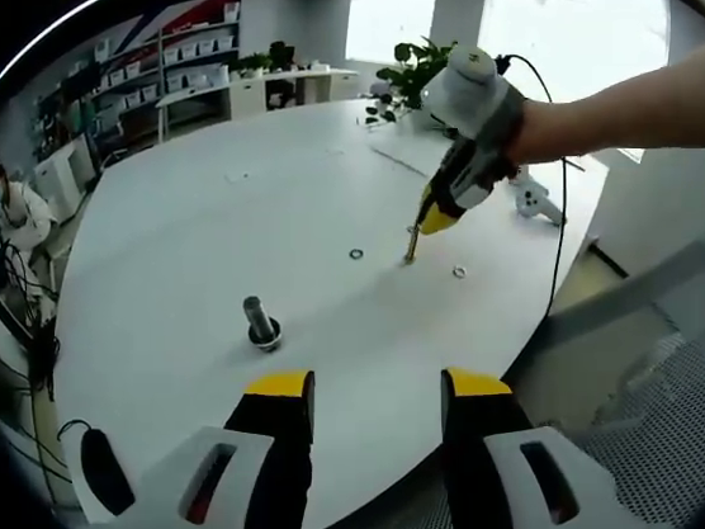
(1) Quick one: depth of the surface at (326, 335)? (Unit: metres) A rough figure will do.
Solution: 0.29 m
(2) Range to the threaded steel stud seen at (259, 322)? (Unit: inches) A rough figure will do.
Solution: 10 in
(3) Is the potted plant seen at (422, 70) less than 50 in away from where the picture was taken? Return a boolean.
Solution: True
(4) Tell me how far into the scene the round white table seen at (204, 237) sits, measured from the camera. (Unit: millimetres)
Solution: 400 mm
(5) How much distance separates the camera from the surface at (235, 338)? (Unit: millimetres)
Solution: 281 mm
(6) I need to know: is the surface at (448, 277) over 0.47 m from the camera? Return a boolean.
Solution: False
